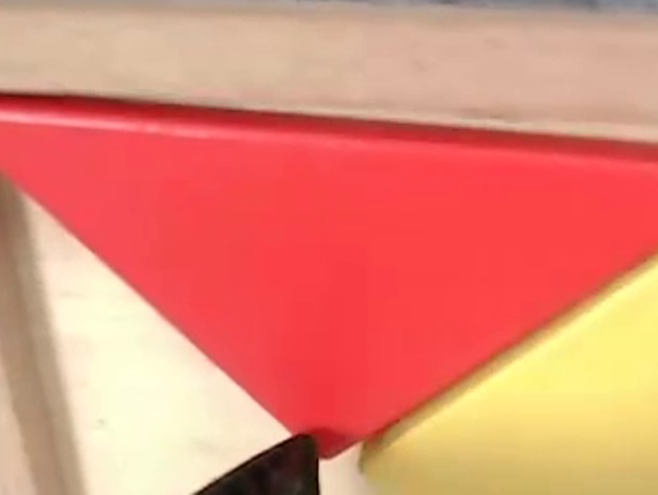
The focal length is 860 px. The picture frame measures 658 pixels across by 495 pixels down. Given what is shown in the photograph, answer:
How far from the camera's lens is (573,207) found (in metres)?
0.11

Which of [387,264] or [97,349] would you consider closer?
[387,264]

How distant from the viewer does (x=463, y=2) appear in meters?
0.11

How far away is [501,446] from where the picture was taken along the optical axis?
12.3cm

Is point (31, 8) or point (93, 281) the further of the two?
point (93, 281)

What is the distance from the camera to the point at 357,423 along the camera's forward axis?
0.418ft

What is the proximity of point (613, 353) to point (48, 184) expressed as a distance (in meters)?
0.08

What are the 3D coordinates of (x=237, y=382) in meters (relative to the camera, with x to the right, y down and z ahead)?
(-0.014, 0.020, 0.127)

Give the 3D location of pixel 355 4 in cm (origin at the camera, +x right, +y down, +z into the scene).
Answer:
(0.3, -2.9, 10.7)

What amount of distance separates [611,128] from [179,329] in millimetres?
65

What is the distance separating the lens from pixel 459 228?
110 mm

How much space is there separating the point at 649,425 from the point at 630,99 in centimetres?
4.6

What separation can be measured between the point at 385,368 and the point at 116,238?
0.04 m

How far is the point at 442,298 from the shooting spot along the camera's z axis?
11.5cm

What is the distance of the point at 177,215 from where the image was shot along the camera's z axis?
11.6 cm

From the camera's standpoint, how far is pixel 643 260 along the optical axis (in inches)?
4.26

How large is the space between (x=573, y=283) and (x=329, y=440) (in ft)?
0.15

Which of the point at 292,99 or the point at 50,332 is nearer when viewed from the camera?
the point at 292,99

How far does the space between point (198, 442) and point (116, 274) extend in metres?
0.04

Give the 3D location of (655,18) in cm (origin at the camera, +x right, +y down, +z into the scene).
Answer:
(3.7, -2.6, 9.9)

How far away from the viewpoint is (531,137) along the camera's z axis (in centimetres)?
10.6
